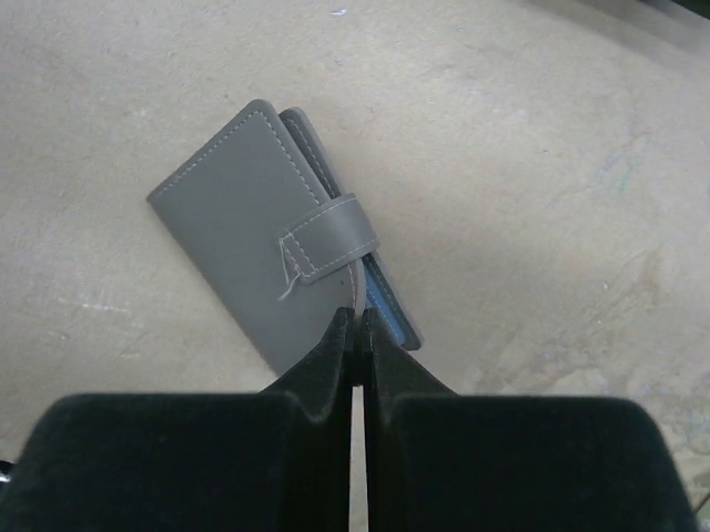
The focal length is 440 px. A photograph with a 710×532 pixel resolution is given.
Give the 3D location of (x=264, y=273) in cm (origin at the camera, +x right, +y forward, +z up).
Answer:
(-3.8, 17.0, 0.0)

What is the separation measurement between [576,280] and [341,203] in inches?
5.83

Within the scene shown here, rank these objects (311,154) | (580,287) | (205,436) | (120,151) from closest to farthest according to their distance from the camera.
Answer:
1. (205,436)
2. (311,154)
3. (120,151)
4. (580,287)

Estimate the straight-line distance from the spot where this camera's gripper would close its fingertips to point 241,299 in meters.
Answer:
0.06

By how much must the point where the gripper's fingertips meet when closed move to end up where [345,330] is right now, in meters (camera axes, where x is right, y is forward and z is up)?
(-0.004, -0.029, 0.000)

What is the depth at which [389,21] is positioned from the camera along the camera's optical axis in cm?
19.1

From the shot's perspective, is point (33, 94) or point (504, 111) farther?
point (504, 111)

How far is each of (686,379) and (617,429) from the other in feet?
0.93

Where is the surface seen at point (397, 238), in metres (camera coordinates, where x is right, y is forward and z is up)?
(0.017, 0.207, 0.016)

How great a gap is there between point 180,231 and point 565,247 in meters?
0.19

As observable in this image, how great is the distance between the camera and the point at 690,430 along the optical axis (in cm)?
26.0

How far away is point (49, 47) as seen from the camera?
169 mm

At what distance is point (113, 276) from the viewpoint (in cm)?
18.7

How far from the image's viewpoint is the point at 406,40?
19.4 cm

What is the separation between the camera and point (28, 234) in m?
0.18

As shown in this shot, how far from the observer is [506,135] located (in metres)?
0.21

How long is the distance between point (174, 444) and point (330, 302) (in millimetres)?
127

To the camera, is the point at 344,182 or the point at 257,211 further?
the point at 344,182

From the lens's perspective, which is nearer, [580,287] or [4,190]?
[4,190]

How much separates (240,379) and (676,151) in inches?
9.95

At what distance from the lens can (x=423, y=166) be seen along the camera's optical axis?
204 millimetres

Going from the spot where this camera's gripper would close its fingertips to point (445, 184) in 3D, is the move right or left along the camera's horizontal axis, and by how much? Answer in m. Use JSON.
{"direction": "right", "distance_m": 0.041}

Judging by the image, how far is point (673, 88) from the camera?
22.2 centimetres

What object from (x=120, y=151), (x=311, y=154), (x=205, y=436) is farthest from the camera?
(x=120, y=151)

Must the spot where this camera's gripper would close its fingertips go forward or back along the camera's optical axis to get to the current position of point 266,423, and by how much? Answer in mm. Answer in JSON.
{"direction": "back", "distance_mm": 116}

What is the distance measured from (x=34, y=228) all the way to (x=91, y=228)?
2.2 cm

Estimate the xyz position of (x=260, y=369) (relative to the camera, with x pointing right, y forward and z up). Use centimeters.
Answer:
(-4.8, 20.5, -4.6)
